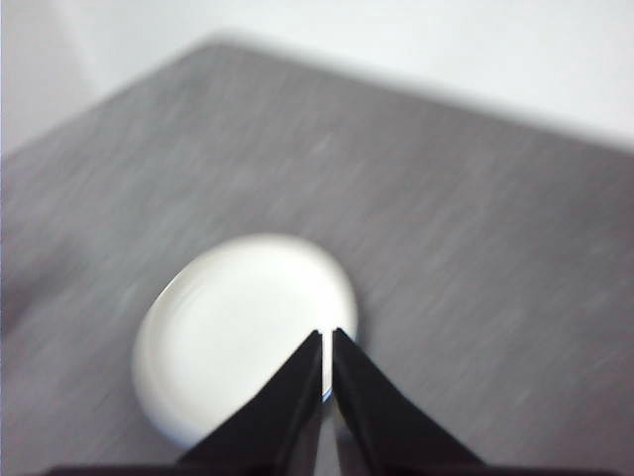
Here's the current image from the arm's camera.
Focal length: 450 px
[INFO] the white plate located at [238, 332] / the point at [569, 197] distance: 0.44 m
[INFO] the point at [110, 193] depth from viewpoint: 0.64 m
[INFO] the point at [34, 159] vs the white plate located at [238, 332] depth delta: 0.25 m
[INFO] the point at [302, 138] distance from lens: 0.70 m
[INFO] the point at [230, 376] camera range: 0.43 m
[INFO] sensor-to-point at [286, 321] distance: 0.46 m
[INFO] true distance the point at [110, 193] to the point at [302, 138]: 0.29 m
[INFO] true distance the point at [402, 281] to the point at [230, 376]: 0.21 m
